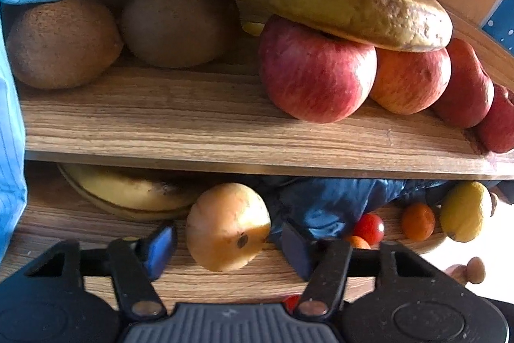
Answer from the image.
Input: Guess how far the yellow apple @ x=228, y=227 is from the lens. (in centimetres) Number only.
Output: 14.0
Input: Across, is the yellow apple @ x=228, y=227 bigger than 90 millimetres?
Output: no
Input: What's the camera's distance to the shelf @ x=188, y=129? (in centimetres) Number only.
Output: 13.5
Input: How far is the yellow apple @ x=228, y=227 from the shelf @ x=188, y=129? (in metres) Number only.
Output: 0.052
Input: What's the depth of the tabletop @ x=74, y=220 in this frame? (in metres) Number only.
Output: 0.163
